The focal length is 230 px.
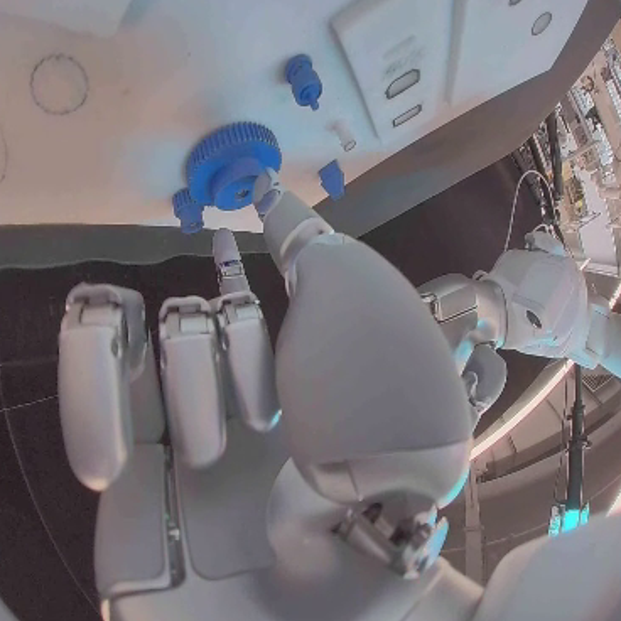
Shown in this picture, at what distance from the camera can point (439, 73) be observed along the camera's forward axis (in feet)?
0.330

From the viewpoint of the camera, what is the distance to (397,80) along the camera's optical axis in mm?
97

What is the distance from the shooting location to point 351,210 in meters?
0.351

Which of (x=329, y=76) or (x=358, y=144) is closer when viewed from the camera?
(x=329, y=76)

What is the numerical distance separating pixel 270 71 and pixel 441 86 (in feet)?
0.417

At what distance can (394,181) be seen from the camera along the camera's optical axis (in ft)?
0.962

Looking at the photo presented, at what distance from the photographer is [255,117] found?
0.099m

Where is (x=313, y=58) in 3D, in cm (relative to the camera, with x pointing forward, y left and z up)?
(7.8, -0.3, 9.2)

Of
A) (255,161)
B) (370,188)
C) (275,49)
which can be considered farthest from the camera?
(370,188)

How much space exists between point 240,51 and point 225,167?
0.052 meters

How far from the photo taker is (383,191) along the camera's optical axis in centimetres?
32.4

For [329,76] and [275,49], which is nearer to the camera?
[275,49]

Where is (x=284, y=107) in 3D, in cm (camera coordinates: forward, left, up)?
(10.1, 1.3, 8.7)

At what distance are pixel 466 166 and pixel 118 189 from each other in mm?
540

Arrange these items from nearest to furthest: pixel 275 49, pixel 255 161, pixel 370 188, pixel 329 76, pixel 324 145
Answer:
1. pixel 275 49
2. pixel 329 76
3. pixel 255 161
4. pixel 324 145
5. pixel 370 188

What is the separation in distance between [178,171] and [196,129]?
0.099 ft

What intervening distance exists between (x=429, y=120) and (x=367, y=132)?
5.8cm

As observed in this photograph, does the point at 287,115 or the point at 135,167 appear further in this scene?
the point at 287,115

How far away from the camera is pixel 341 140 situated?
0.133m

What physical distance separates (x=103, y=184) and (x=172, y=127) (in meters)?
0.050

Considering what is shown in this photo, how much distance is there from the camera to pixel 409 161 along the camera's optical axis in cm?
24.1

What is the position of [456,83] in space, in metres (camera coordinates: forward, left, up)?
(0.109, -0.108, 0.123)

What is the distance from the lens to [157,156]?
0.291 ft
